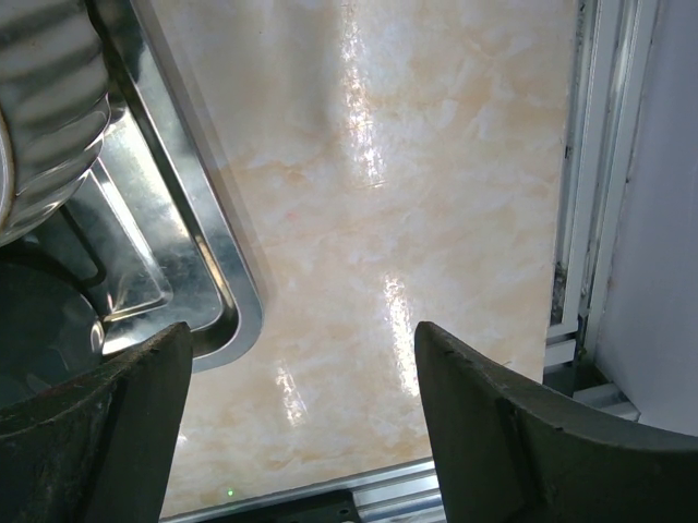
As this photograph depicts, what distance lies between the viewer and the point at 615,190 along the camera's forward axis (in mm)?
295

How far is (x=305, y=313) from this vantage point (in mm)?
253

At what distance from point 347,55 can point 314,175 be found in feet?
0.169

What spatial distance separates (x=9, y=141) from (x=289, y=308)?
0.163m

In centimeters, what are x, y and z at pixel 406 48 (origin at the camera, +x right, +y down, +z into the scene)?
(2.2, -8.2, 18.3)

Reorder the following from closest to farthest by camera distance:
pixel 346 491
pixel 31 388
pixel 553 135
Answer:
pixel 31 388
pixel 553 135
pixel 346 491

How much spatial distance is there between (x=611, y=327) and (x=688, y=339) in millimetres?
68

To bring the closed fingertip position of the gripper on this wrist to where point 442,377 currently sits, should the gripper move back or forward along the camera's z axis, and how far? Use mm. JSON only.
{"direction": "back", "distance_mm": 27}

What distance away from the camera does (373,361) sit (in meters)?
0.284

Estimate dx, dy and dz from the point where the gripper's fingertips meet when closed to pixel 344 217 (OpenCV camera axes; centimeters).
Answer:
(1.2, -4.2, 7.4)

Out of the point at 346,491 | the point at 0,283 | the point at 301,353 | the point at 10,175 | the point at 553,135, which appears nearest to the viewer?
the point at 10,175

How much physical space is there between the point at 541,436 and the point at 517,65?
167 mm

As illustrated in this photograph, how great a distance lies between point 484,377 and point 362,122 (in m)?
0.130

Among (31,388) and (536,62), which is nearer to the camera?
(31,388)

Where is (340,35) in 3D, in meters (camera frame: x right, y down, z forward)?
(-0.003, -0.085, 0.176)

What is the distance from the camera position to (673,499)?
0.052 metres

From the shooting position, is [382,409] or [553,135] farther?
[382,409]

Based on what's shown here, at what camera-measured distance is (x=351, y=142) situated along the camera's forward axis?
202mm

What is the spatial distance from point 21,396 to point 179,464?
0.182 m

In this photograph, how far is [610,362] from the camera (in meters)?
0.377

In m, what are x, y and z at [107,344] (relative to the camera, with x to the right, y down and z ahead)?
(-0.129, 0.045, 0.242)

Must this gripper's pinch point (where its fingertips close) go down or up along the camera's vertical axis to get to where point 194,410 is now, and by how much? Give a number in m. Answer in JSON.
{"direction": "down", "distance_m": 0.070}

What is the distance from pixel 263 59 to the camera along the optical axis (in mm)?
176

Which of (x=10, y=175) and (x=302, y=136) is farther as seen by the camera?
(x=302, y=136)

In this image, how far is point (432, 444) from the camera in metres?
0.130

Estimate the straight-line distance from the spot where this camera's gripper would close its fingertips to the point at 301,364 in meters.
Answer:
0.134

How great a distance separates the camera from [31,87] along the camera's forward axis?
105mm
